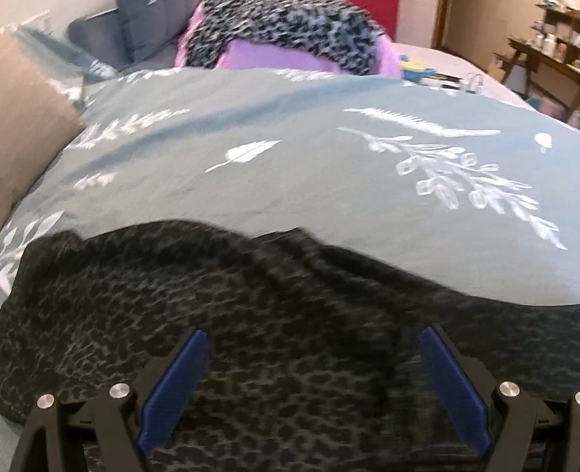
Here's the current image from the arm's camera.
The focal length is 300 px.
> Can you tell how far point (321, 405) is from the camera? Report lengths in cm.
Approx. 16.3 cm.
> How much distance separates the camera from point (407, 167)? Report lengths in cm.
Approx. 36.6 cm.
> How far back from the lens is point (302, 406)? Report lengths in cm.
Approx. 16.2 cm.
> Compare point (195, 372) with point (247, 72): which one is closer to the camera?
Point (195, 372).
